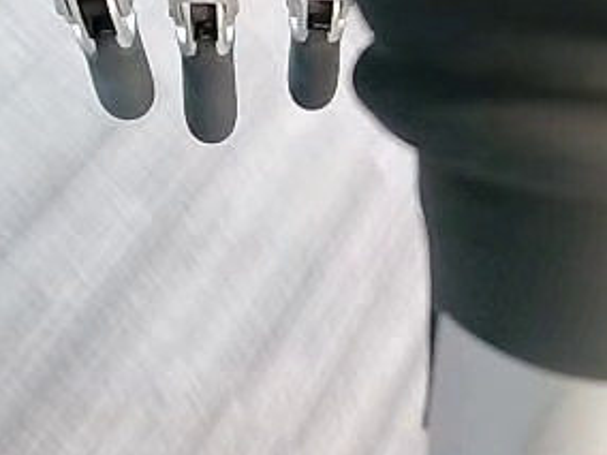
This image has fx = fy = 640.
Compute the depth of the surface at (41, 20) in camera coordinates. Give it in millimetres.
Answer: 564mm
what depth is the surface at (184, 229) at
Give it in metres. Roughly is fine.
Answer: 0.66m
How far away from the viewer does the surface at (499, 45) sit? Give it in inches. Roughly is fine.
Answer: 2in
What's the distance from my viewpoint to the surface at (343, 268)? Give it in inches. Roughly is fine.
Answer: 33in
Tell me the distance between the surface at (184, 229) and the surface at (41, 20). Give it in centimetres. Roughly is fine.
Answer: 24cm
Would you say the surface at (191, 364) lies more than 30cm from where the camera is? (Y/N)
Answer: Y
